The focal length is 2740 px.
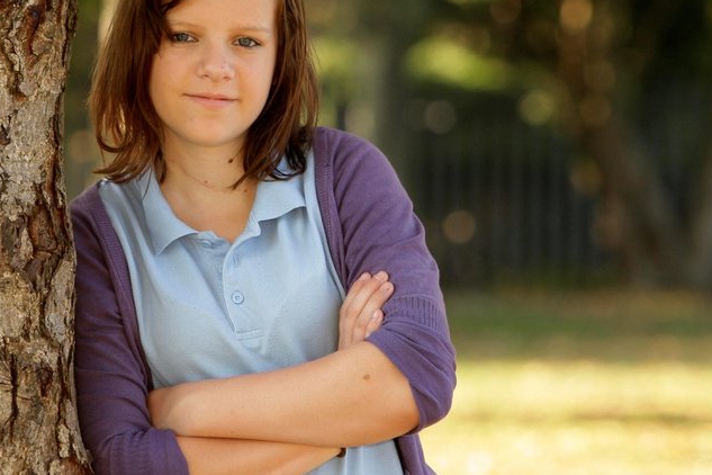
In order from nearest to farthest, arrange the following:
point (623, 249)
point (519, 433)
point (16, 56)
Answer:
1. point (16, 56)
2. point (519, 433)
3. point (623, 249)

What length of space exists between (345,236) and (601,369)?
13.2 m

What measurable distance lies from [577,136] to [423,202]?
284 cm

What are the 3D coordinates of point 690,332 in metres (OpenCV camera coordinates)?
(2.53, 0.72, 20.80)

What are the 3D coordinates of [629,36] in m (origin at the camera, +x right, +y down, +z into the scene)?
(2.78, -2.04, 27.89)

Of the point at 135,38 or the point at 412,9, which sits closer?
the point at 135,38

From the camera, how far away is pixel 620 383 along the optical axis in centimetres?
1696

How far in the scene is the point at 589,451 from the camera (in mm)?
13472

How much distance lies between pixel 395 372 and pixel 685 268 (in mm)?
21624

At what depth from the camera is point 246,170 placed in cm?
502

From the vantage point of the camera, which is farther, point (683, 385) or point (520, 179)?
point (520, 179)

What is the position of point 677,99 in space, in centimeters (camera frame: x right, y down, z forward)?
(319, -137, 2724)

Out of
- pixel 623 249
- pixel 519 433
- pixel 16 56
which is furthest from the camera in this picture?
pixel 623 249

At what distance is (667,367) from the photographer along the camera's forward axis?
1789cm

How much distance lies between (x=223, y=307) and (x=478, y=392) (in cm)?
1177

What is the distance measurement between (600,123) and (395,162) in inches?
92.3

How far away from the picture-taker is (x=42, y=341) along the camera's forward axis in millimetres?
4455

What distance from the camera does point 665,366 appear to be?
17987 mm

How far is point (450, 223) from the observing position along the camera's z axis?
94.8 feet

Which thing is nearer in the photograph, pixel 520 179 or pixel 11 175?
pixel 11 175

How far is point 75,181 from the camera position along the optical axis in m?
27.7

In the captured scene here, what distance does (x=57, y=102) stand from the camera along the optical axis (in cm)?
461

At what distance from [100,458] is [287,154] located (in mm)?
854
